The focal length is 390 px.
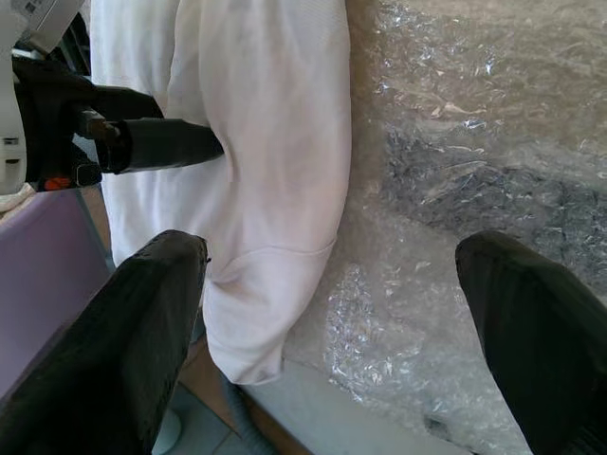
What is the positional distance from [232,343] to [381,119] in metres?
0.171

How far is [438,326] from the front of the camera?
19.4cm

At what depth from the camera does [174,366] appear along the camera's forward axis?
0.078 meters

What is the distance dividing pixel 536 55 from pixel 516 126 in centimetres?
2.3

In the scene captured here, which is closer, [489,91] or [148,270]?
[148,270]

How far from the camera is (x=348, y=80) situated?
162 mm

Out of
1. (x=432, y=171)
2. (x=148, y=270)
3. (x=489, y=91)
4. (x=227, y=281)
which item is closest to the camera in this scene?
(x=148, y=270)

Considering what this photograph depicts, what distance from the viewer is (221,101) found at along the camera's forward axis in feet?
0.665

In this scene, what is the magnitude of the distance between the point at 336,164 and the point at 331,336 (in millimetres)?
121

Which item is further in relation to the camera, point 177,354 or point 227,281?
point 227,281

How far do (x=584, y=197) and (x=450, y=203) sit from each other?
0.153ft

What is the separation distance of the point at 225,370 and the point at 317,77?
208mm

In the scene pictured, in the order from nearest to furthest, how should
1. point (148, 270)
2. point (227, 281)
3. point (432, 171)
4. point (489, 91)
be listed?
point (148, 270) < point (489, 91) < point (432, 171) < point (227, 281)

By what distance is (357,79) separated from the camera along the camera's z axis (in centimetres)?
16.6

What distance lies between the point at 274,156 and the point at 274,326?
0.099 m

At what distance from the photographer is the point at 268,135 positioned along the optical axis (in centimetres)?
19.1

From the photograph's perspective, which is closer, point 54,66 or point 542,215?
point 542,215

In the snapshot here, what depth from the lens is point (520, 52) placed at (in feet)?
0.417

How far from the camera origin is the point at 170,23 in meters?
0.225

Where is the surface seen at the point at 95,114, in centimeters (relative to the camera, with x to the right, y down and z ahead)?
(-9.7, -5.1, 17.7)

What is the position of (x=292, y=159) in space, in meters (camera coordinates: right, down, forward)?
(-0.006, -0.031, 0.189)

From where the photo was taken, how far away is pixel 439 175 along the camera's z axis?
0.527 ft

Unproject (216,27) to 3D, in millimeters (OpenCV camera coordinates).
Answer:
(-43, -96, 188)
